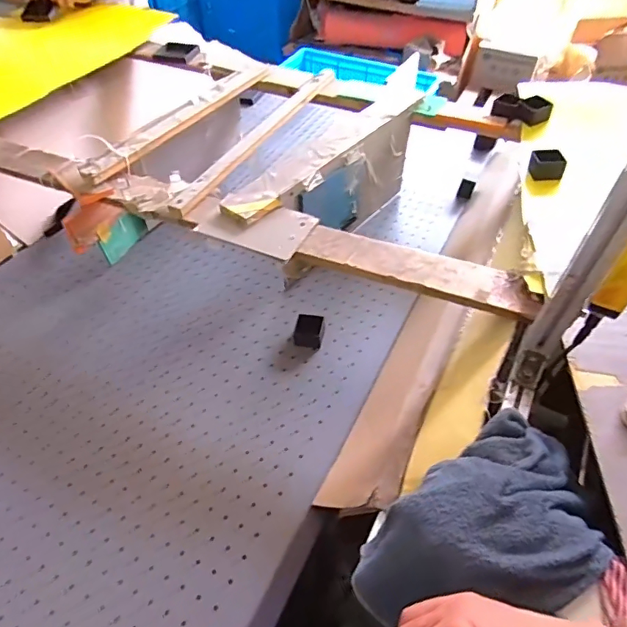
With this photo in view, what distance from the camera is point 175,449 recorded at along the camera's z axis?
720mm

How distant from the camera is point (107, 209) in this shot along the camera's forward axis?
0.87 m

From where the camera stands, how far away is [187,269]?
39.48 inches

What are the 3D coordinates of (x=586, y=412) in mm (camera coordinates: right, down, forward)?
(290, 106, 508)

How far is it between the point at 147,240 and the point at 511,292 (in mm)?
769

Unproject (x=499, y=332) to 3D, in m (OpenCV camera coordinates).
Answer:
(0.257, 0.027, 0.658)

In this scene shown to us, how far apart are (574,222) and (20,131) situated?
1211mm

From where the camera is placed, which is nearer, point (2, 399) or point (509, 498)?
point (509, 498)

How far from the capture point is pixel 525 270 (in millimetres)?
673

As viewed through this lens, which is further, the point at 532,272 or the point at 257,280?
the point at 257,280

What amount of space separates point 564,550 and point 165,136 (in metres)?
0.94

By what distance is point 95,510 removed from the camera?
65.7cm

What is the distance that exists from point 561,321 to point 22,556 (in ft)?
2.40

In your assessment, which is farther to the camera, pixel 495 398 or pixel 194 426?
pixel 194 426

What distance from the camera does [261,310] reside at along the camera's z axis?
2.998 feet

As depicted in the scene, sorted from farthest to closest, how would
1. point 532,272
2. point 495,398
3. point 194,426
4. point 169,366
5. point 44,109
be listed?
1. point 44,109
2. point 169,366
3. point 194,426
4. point 532,272
5. point 495,398

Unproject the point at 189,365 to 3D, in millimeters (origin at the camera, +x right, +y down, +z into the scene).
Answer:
(-214, 91, 827)

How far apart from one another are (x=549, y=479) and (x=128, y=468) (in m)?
0.56

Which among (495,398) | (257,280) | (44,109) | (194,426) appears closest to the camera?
(495,398)

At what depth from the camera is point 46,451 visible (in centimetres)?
71.6

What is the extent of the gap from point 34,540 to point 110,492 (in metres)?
0.10

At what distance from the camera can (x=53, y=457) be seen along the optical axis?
2.327 feet

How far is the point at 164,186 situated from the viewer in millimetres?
838
